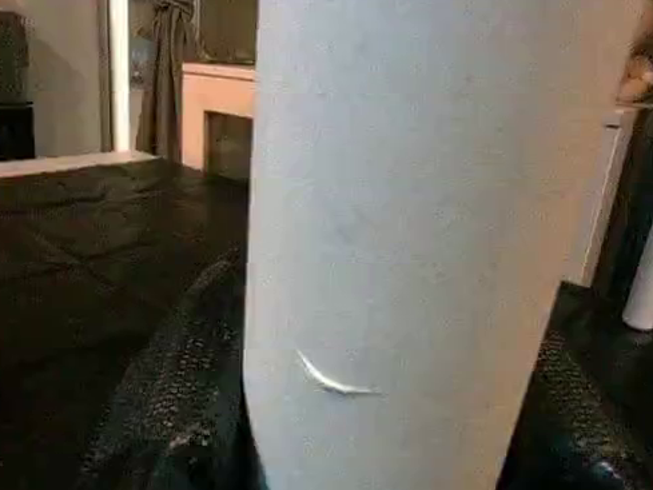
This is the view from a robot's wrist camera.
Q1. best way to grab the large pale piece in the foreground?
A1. Open the gripper wide and squeeze its two long sides evenly, keeping the pressure light to avoid scuffing the surface.

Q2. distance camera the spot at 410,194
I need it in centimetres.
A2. 5.2

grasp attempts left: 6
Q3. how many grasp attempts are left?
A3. There are 6 grasp attempts left.

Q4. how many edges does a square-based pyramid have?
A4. Eight edges

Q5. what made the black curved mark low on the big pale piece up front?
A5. The curved mark is white, not black, and the photo doesn't show what made it.

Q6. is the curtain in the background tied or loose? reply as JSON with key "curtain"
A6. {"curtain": "tied"}

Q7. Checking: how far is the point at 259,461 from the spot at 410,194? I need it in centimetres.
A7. 4.4

